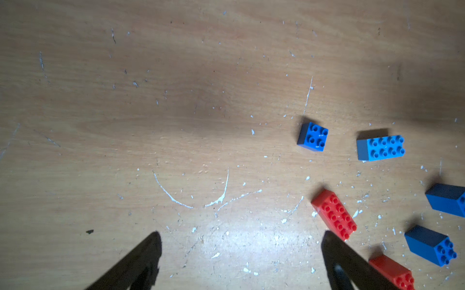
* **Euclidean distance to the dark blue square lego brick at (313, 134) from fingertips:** 19 cm.
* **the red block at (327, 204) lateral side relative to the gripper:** Right.
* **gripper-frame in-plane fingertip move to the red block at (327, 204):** Right: 13 cm and down: 9 cm.
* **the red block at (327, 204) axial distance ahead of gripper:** 11 cm.
